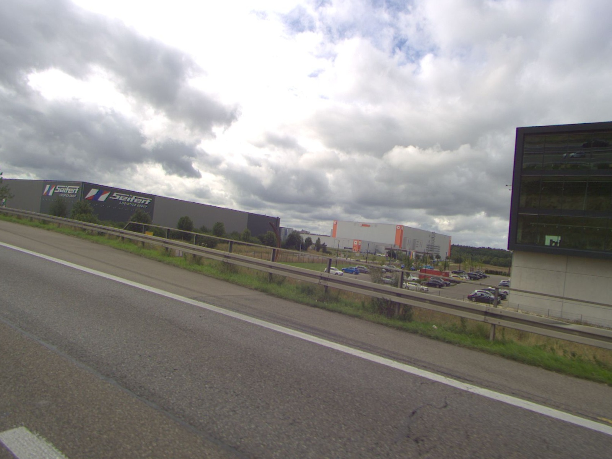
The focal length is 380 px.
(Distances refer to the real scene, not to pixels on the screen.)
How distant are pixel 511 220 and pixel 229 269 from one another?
5073 cm

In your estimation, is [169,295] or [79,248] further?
[79,248]

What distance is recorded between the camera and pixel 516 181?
50927 millimetres

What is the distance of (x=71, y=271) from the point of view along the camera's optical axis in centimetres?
890

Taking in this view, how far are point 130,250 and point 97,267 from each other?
5.86m

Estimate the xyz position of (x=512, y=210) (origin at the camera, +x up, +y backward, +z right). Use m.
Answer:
(2.49, -51.84, 28.89)

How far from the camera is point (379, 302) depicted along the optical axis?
859cm

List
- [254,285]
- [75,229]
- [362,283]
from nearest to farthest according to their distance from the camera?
1. [362,283]
2. [254,285]
3. [75,229]

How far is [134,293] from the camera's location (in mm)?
7398

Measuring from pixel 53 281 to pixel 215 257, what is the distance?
5.35 metres

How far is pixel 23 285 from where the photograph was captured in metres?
6.79

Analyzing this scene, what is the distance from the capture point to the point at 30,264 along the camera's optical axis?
9.19 m

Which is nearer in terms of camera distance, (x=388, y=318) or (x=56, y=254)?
(x=388, y=318)

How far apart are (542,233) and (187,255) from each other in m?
75.5

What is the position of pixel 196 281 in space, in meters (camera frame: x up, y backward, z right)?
(-1.33, -10.12, -2.90)

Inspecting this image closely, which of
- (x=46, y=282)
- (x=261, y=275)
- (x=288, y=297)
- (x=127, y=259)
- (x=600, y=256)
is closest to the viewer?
(x=46, y=282)

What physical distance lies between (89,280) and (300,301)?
4.58 metres

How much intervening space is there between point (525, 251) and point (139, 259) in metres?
55.7

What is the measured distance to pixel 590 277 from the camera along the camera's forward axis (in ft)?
162

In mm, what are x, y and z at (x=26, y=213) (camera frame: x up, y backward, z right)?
(993, -24640, -17715)

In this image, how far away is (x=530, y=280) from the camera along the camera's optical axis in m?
53.5

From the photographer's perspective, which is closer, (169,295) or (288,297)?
(169,295)

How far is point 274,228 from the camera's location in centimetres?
6961
